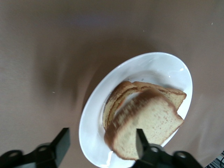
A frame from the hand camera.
Relative to the jaws, the side-to-side position of the top slice at <145, 126> is 5.4cm to the right.
Measured from the camera, the top slice at <145, 126> is 18.0cm away.
In the wrist camera image, the vertical offset of the top slice at <145, 126> from the gripper's pointing line is 0.2cm up.
